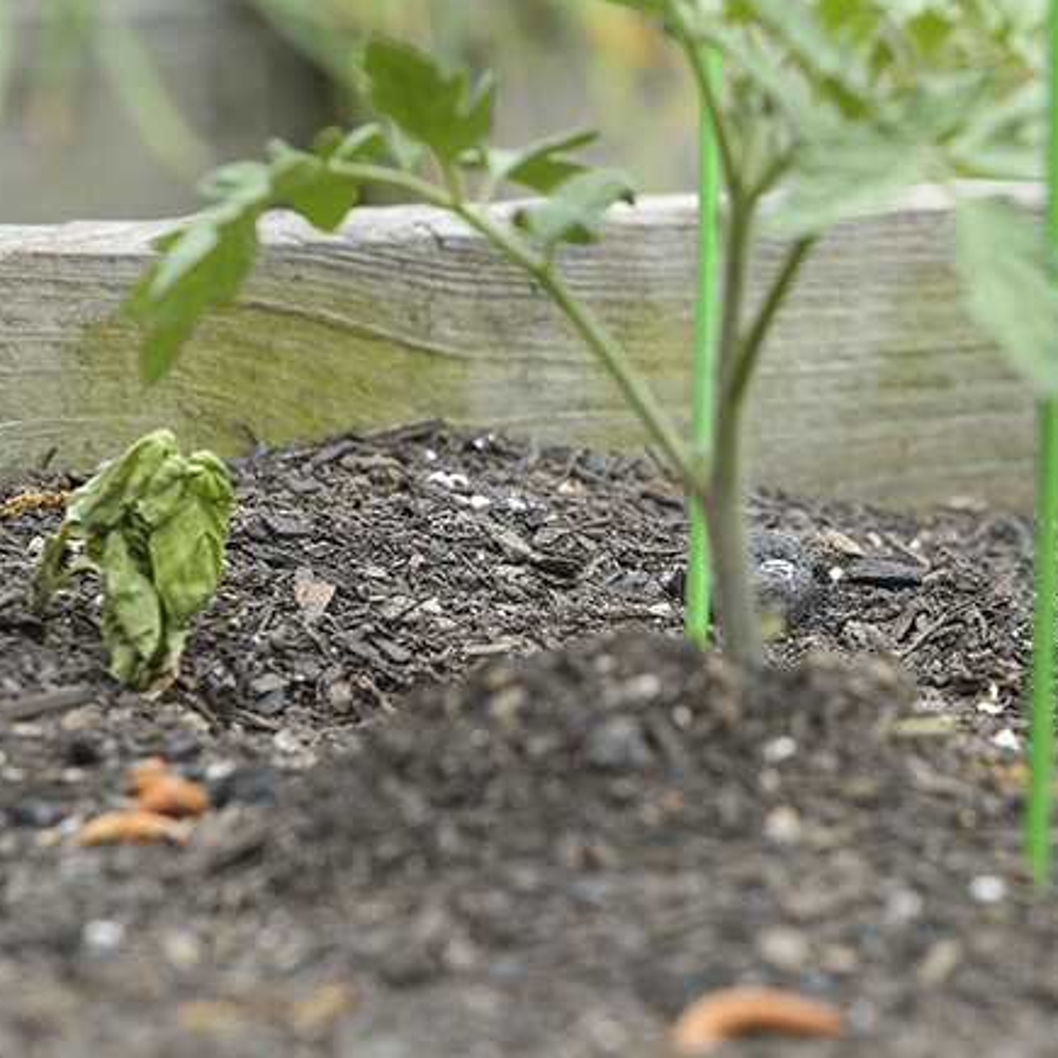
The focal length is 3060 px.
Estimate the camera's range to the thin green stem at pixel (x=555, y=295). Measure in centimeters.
The thin green stem at pixel (x=555, y=295) sits about 75.7 centimeters away.
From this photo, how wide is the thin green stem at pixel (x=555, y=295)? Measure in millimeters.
Maybe 4 millimeters.
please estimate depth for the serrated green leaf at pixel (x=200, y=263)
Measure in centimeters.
74.4 centimeters, roughly.
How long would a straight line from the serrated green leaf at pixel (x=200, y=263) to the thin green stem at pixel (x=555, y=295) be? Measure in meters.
Just about 0.086 meters.
